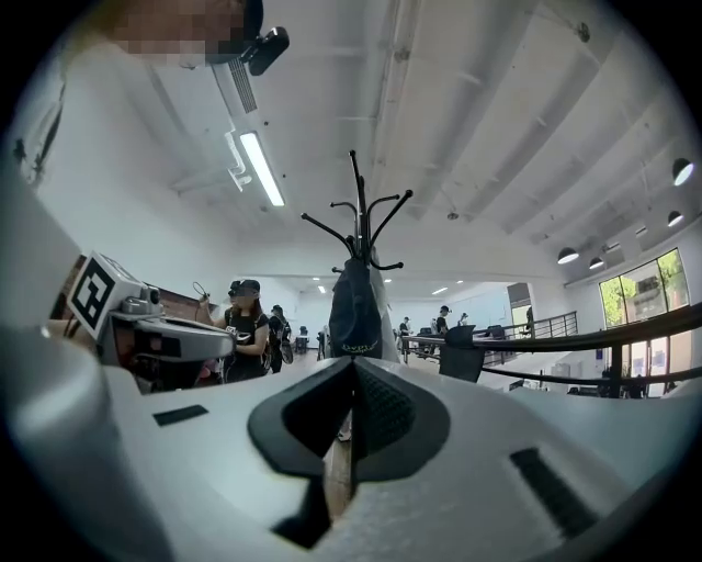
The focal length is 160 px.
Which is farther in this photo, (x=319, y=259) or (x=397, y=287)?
(x=397, y=287)

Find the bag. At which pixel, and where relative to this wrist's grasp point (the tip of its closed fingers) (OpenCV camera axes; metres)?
(355, 307), offset (0.015, 0.008, 0.228)

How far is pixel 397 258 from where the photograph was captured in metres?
3.706

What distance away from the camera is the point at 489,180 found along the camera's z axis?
2.266m

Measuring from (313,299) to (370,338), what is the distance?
476.9 cm

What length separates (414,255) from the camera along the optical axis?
368.9 centimetres

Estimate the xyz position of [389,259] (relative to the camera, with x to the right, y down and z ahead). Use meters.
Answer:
(0.865, -0.417, 3.700)

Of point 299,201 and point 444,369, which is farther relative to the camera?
point 299,201

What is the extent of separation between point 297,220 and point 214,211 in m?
1.756

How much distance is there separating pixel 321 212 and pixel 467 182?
2.922 m

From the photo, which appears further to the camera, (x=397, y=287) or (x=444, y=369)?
(x=397, y=287)

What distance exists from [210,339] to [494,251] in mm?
4997

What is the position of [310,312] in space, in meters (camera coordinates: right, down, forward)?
(-1.223, 1.028, 4.819)

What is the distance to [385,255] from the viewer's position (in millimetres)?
3690

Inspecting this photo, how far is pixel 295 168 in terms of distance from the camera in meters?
2.287

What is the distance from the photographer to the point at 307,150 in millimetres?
2007

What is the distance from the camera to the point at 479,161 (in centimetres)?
197.4

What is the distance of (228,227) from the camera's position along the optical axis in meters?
3.040
